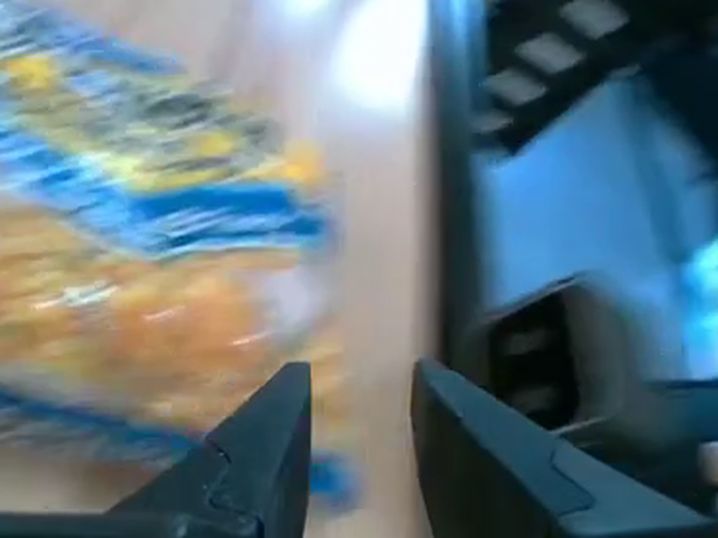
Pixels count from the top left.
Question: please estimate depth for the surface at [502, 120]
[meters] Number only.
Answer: 0.627

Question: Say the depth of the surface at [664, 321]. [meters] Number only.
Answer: 2.109

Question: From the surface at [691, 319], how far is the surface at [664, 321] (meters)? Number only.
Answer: 0.194

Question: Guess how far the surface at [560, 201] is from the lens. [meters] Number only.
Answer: 2.114

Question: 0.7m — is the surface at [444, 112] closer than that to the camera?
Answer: yes

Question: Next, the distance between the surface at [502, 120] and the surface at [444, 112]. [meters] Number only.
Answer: 0.357

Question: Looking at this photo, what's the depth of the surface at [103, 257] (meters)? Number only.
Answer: 0.120

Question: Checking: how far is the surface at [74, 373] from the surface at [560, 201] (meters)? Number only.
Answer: 2.137

